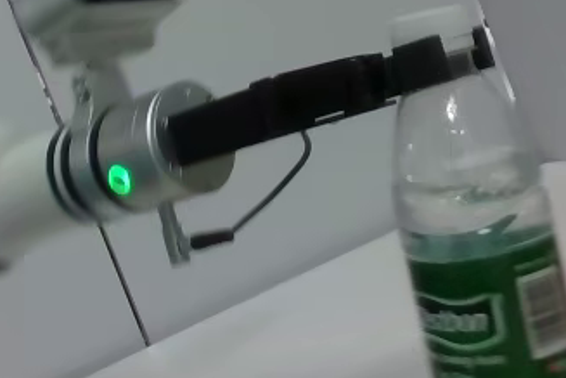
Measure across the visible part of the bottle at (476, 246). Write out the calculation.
True span ≈ 6.2 cm
Edges: (409, 261), (553, 231)
Span in the image = √((553 − 409)² + (261 − 231)²) = 147 px
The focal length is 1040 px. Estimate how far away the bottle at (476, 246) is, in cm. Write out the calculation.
Depth = focal length × true span ÷ span in the image = 1040 × 6.2 ÷ 147 = 43.9 cm
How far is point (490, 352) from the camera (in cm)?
44.5
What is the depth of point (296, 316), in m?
0.822
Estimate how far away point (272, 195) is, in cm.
91.4
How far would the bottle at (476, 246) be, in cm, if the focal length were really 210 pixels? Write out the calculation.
Depth = focal length × true span ÷ span in the image = 210 × 6.2 ÷ 147 = 8.9 cm
